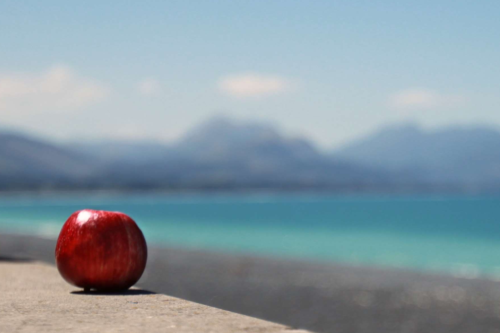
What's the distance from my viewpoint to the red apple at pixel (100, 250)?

89.2 centimeters

